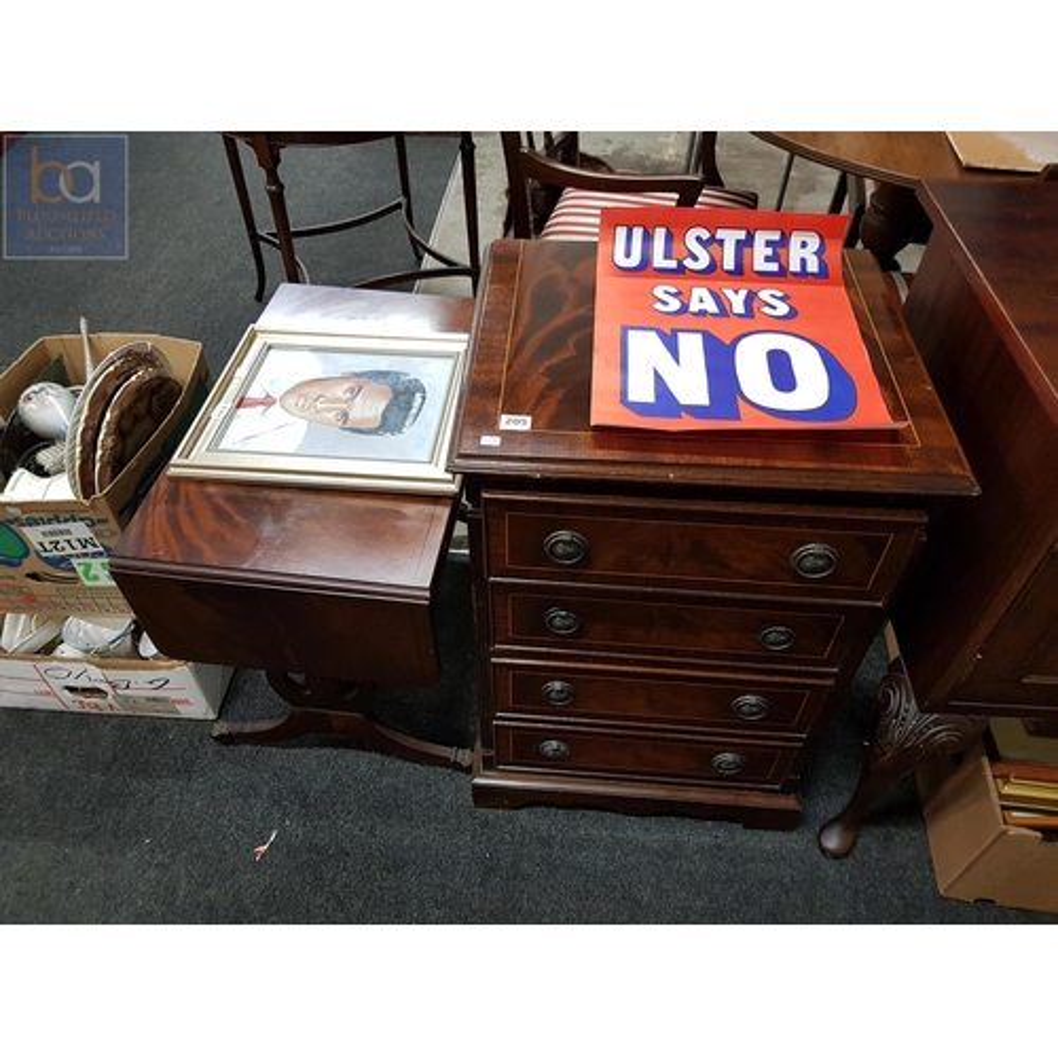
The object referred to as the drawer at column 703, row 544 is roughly 0.49 meters long.
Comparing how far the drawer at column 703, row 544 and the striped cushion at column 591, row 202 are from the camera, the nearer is the drawer.
